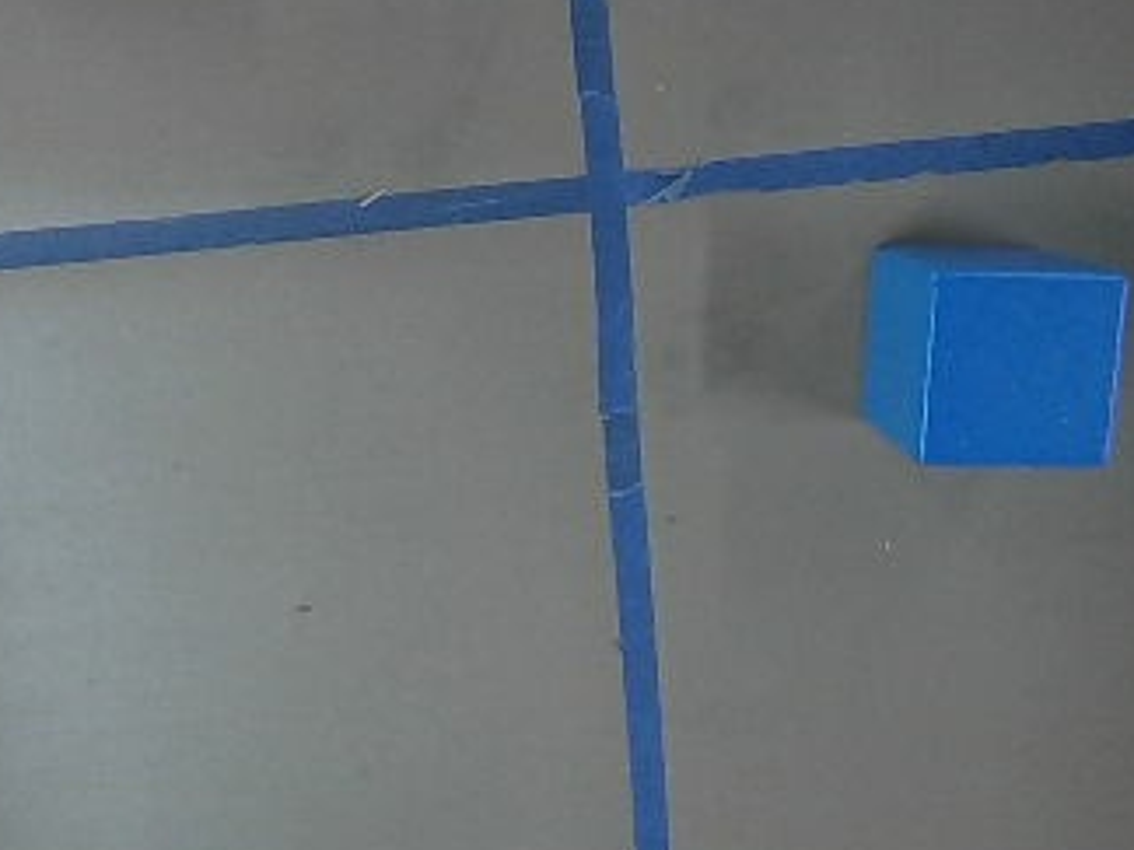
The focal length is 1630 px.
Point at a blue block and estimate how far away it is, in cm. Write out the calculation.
Position in the image: (999, 344)
Endpoints: (870, 352), (1118, 362)
Apparent size = sqrt((1118 - 870)^2 + (362 - 352)^2) = 248 px
Physical size ≈ 6.1 cm
Depth = focal length * physical size / apparent size = 1630 * 6.1 / 248 = 40.1 cm
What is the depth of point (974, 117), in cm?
43.7
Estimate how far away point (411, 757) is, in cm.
46.9
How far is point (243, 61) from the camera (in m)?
0.433
